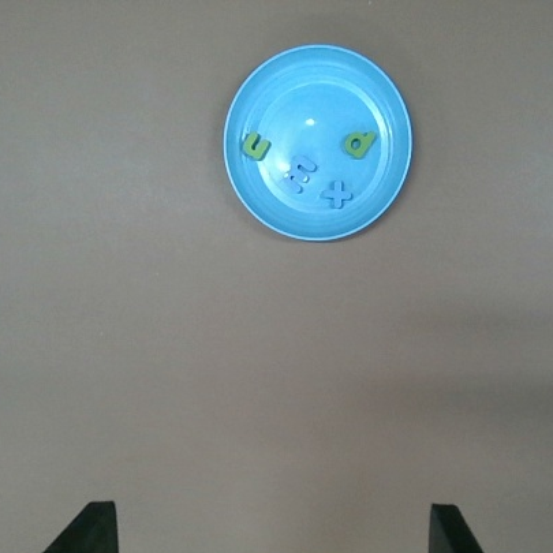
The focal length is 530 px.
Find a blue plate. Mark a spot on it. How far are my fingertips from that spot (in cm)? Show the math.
Where the fingertips would meet: at (272, 533), depth ≈ 16.4 cm
Blue plate: at (318, 123), depth ≈ 57.2 cm
Ahead = object depth - fingertip depth = 57.2 - 16.4 = 40.8 cm
Right of the fingertips ≈ 2.4 cm
Down from the fingertips ≈ -29.0 cm
Total distance = sqrt(ahead^2 + right^2 + down^2) = sqrt(40.8^2 + 2.4^2 + (-29.0)^2) = 50.1 cm
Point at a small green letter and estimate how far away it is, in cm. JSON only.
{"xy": [358, 142], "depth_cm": 57.2}
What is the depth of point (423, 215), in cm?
58.9
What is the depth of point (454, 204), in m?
0.585
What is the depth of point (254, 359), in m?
0.626
